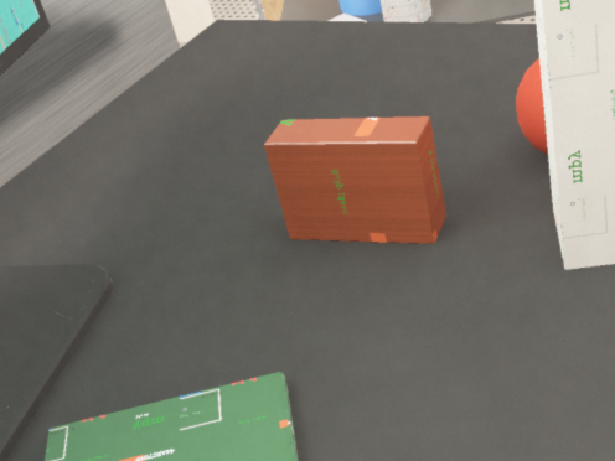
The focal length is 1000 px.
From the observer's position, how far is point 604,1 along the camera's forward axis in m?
0.452

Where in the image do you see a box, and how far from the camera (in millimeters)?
(358, 179), 575 millimeters

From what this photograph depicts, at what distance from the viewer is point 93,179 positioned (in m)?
0.751

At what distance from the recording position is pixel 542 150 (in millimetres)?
615

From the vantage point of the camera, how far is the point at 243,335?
55.1 centimetres

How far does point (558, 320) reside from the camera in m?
0.504

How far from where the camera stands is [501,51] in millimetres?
777

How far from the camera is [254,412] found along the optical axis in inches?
19.00
